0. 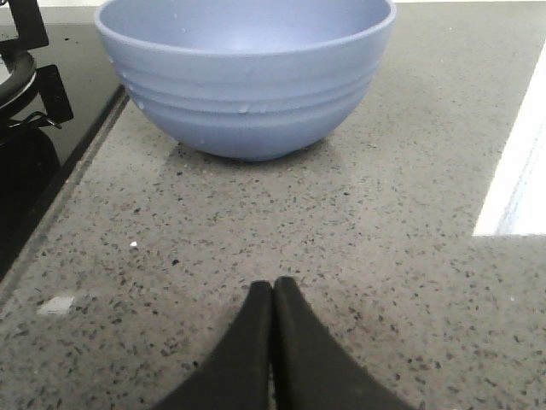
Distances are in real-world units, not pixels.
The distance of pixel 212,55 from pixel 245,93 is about 1.8 centimeters.
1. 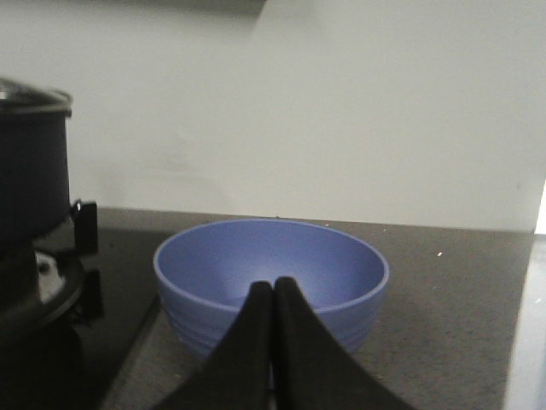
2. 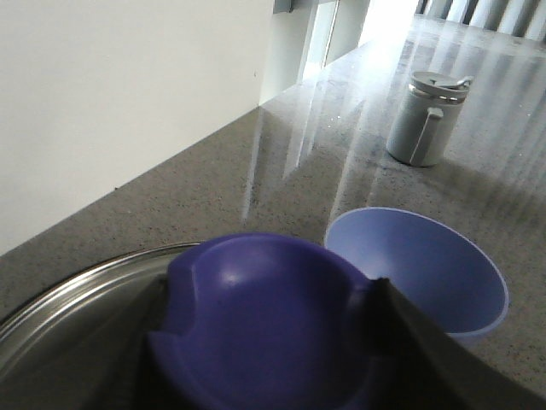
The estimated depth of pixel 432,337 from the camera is 9.1 centimeters.
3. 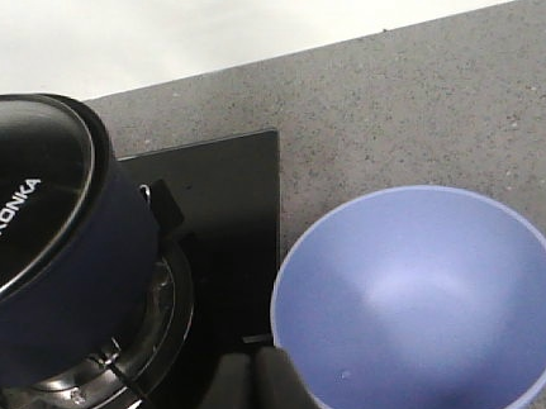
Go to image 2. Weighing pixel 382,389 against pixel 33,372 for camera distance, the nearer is pixel 33,372.
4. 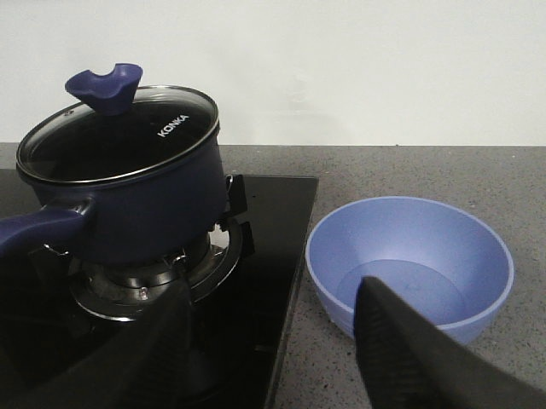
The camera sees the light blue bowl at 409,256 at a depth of 38.5 centimeters.
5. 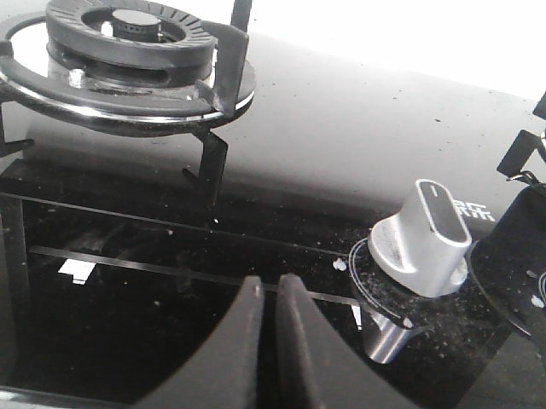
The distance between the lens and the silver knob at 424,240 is 16.5 centimeters.
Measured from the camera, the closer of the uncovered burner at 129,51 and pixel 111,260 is pixel 111,260.
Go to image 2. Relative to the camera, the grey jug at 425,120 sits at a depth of 60.0 centimeters.
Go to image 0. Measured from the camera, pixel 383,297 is 16.1 centimeters away.
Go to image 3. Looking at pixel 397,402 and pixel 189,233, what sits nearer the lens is pixel 397,402.
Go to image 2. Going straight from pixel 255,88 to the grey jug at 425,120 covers 27.8 centimeters.
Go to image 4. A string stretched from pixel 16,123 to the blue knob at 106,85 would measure 50.4 centimeters.
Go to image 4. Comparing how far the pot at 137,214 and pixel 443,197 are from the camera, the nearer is the pot at 137,214.
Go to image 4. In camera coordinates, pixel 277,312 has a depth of 37.2 centimeters.
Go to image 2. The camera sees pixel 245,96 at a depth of 67.9 centimeters.
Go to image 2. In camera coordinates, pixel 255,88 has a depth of 70.6 centimeters.
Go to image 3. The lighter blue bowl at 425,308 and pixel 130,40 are 37.5 centimeters apart.
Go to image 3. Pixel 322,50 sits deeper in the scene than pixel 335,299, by 20.4 centimeters.
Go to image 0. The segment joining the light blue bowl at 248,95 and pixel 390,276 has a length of 9.1 centimeters.
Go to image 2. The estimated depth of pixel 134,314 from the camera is 9.6 centimeters.
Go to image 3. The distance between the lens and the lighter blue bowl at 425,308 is 38.6 centimeters.
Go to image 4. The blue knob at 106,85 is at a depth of 34.6 centimeters.
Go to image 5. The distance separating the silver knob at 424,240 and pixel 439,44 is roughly 48.8 centimeters.
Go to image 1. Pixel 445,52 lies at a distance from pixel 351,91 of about 13.0 centimeters.
